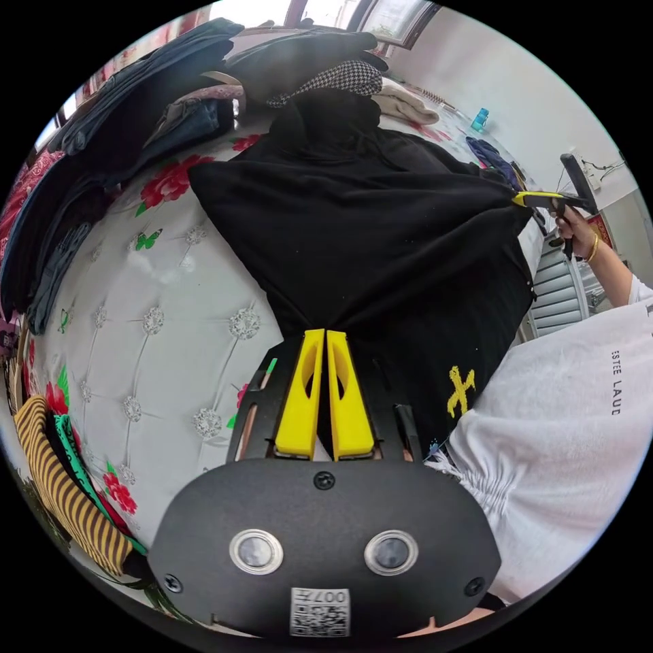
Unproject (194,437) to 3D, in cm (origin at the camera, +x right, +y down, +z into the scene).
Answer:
(-17.4, 13.6, 18.7)

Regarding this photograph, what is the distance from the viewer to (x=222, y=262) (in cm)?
22.8

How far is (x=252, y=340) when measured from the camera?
0.222 m

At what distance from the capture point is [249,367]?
216 millimetres

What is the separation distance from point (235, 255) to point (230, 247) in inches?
0.64

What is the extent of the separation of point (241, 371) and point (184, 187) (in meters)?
0.361

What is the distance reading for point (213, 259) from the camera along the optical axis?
8.91 inches

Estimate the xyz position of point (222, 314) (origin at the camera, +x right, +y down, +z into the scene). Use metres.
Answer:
(-0.135, -0.022, 0.219)

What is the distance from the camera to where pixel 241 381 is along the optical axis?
0.212 m

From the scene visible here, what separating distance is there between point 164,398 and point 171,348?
6.8cm

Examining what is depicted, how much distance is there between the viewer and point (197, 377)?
0.661 feet

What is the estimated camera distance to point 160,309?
20.2 centimetres

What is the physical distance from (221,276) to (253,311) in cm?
6.9

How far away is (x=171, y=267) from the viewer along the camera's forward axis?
212 mm

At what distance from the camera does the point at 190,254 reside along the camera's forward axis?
0.723ft

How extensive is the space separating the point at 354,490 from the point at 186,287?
0.286 metres

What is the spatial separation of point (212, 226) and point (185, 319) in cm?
14.5

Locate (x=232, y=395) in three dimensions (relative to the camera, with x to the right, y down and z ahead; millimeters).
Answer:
(-118, 77, 207)
